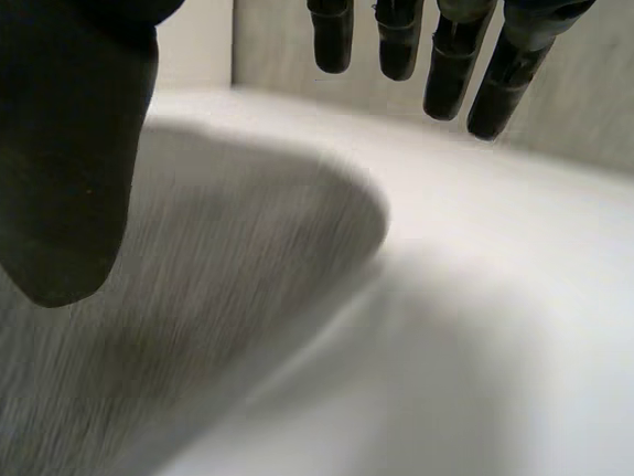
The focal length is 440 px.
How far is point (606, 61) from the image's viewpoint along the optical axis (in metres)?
0.530

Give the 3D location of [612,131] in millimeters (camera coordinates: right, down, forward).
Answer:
(374, -134, 548)

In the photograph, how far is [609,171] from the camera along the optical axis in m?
0.563

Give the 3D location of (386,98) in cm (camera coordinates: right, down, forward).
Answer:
(11.6, -23.3, 72.7)

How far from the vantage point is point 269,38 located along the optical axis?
84.2cm

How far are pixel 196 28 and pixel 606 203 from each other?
0.732m

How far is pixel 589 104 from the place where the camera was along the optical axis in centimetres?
55.4

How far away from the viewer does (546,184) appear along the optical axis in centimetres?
51.6

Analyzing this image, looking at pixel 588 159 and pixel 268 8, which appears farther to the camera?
pixel 268 8

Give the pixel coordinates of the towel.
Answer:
(185,306)

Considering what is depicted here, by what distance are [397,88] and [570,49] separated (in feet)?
0.817

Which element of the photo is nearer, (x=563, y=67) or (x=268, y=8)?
(x=563, y=67)

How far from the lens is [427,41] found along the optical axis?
65.3cm

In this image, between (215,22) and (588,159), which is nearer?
(588,159)

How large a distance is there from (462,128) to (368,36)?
0.221 metres

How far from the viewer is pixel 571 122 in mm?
572

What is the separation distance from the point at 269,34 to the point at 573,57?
0.536 meters

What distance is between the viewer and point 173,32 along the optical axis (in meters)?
0.775
